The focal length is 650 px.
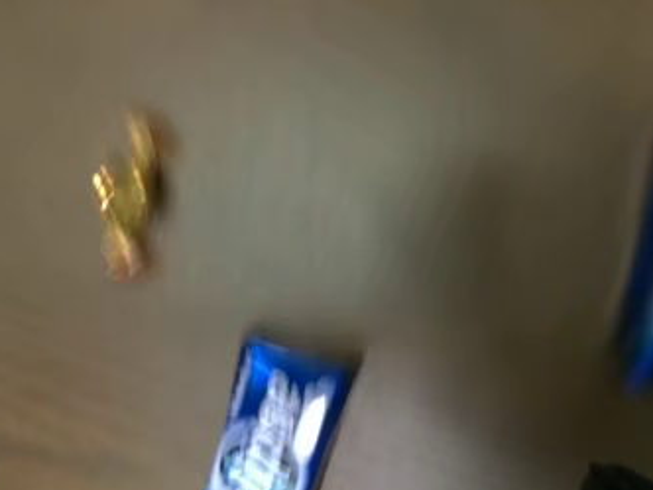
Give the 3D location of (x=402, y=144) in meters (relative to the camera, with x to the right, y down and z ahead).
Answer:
(0.025, -0.034, 0.222)

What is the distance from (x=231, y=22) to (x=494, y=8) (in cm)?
9.1

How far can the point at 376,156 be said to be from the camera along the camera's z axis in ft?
0.734

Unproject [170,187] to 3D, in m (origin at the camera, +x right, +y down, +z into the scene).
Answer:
(-0.058, -0.021, 0.236)

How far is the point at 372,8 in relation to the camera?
8.80 inches

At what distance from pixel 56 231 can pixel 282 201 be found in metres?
0.091

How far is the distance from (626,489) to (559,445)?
133mm

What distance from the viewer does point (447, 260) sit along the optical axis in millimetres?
220

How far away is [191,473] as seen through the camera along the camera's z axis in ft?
0.772

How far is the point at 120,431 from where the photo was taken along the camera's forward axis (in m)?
0.240

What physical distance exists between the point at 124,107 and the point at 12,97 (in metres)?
0.049

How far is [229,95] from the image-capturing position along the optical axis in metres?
0.232

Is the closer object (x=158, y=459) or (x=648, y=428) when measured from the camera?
(x=648, y=428)

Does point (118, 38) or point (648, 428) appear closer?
point (648, 428)

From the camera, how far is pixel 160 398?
0.778 ft

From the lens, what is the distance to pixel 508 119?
0.710 feet

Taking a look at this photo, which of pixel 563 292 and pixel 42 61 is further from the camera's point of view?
pixel 42 61

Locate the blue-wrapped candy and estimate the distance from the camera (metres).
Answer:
(272, 457), 0.200 metres
